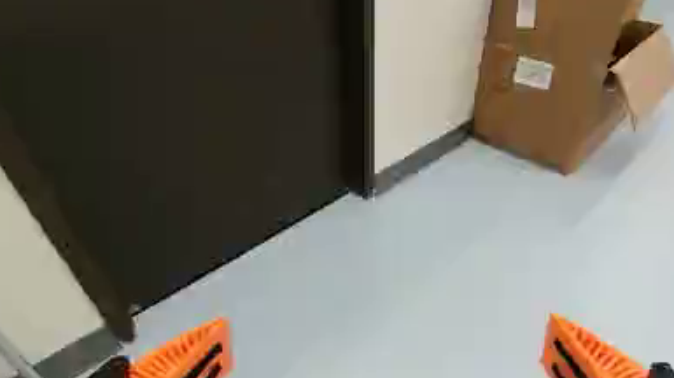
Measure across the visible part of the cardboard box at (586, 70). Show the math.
Actual size ≈ 72.9 cm
Opposite edges: (486, 31), (661, 100)
Size in the image = √((661 − 486)² + (100 − 31)²) = 188 px
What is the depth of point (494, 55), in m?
1.66
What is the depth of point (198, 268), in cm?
123.7
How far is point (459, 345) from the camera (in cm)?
111.8
